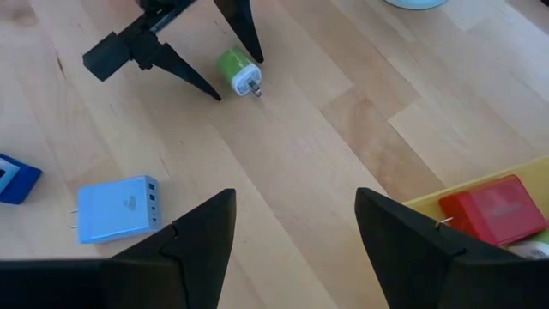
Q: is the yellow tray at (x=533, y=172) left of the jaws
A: no
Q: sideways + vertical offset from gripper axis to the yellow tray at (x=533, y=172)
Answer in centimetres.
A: right by 22.5 cm / down by 4.7 cm
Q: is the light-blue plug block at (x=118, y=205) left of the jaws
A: yes
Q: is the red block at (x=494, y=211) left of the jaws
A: no
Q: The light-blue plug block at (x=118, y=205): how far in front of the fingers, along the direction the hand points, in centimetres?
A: 9.6 cm
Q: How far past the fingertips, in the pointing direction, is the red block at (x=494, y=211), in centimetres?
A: 8.8 cm
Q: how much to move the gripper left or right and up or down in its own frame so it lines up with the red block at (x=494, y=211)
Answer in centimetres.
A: right by 15.9 cm / down by 6.0 cm
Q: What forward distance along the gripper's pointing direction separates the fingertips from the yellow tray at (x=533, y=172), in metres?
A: 0.135 m
